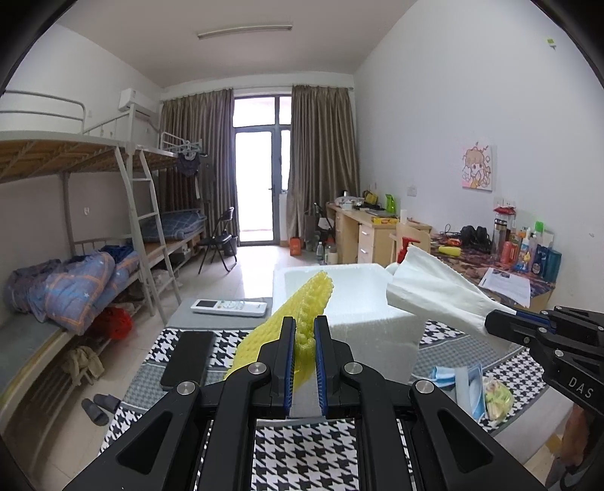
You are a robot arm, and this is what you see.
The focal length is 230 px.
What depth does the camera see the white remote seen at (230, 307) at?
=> 51.9 centimeters
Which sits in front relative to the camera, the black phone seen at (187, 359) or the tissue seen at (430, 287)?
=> the tissue
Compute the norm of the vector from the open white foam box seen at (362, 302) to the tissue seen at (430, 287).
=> 21.1 centimeters
